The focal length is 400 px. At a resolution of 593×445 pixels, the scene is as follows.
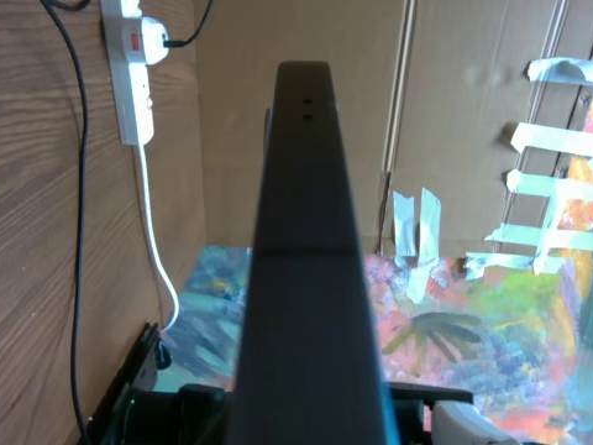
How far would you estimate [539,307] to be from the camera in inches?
43.44

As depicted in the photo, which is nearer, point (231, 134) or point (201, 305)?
point (231, 134)

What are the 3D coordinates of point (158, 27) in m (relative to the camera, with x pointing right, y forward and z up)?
(-0.162, 0.473, 0.229)

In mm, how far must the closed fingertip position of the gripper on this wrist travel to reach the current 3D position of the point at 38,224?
355

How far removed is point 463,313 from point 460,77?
0.637 meters

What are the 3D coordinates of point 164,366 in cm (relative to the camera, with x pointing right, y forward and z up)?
(-20.9, 64.1, -23.0)

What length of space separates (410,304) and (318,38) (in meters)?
0.722

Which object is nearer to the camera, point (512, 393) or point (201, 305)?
point (201, 305)

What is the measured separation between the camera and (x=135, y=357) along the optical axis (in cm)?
56.9

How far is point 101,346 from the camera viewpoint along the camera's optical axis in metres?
0.492

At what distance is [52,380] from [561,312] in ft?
4.015

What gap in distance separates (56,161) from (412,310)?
0.968 metres

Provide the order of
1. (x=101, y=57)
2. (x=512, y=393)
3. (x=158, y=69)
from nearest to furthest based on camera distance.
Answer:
(x=101, y=57), (x=158, y=69), (x=512, y=393)

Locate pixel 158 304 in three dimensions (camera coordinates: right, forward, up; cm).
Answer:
(-23.4, 68.6, -14.0)

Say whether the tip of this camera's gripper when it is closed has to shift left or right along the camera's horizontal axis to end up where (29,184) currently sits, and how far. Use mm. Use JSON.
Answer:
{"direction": "left", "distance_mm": 230}

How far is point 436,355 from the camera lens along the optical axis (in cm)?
118.2

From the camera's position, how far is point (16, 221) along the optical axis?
333 millimetres

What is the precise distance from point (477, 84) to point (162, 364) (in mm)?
833

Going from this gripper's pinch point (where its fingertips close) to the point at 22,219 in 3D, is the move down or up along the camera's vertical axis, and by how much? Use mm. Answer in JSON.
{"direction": "up", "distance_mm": 36}

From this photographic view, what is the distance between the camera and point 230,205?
985 millimetres

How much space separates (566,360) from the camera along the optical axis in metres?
1.177

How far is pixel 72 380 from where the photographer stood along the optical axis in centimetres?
42.6

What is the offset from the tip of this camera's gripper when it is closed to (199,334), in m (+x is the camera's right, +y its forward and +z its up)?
(-0.278, 1.058, -0.287)

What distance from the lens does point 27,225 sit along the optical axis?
34.7 cm

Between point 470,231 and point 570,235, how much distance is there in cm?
26.3

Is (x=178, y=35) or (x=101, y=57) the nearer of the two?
(x=101, y=57)

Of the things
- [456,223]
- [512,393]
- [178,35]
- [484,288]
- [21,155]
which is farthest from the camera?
[512,393]
